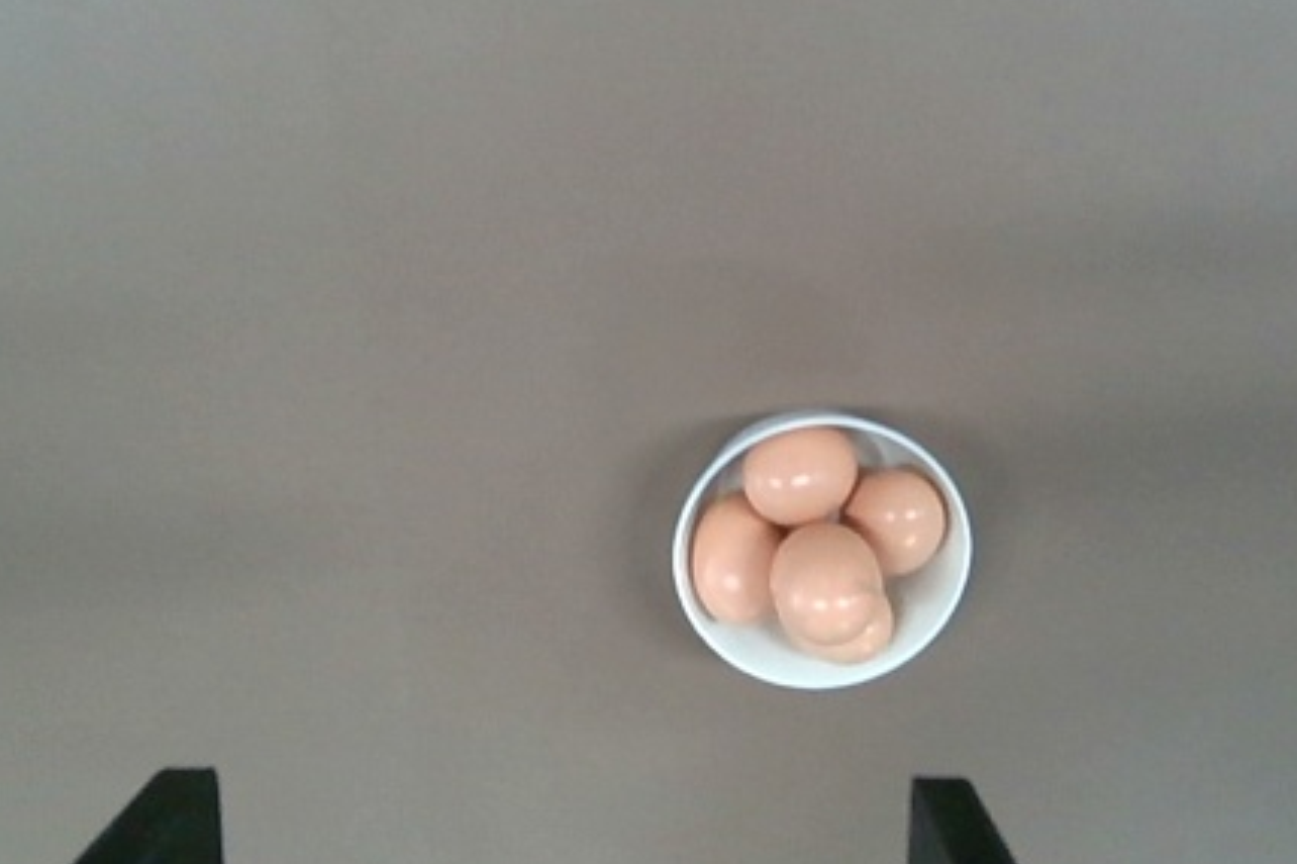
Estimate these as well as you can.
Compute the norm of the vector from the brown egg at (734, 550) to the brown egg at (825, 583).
About 47 millimeters.
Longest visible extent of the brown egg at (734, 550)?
It measures roughly 50 millimeters.
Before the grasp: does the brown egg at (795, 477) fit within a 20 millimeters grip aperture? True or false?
false
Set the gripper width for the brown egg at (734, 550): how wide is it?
About 31 millimeters across.
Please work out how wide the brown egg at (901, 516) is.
I'd say 33 millimeters.
